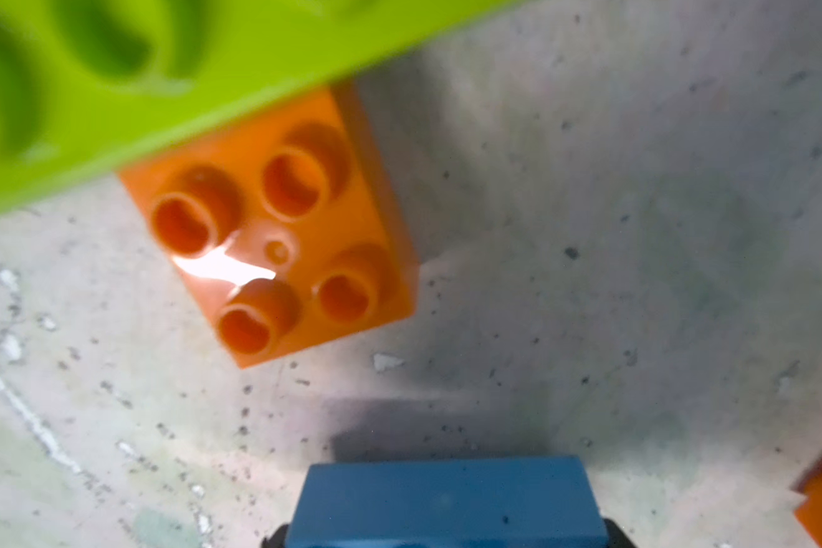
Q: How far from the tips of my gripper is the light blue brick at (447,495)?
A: 1.3 centimeters
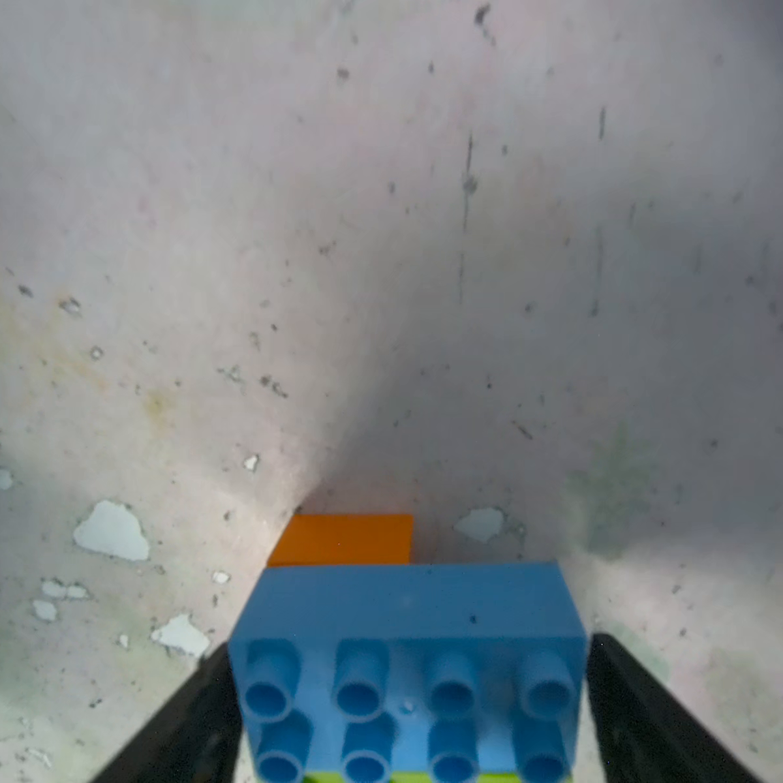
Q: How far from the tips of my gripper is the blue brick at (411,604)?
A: 1.7 centimeters
